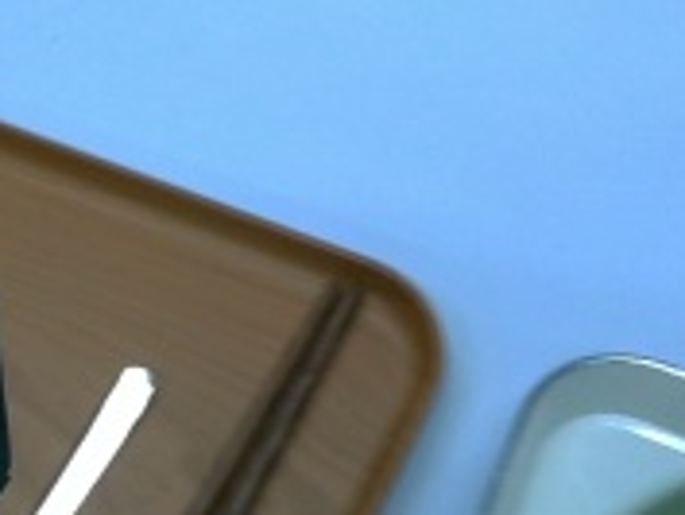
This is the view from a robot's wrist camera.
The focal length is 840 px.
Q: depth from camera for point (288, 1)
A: 14.2 inches
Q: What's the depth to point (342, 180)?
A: 11.5 inches
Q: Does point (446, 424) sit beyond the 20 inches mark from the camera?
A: no
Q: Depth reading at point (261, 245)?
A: 10.4 inches
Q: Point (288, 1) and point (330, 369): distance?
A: 7.4 inches
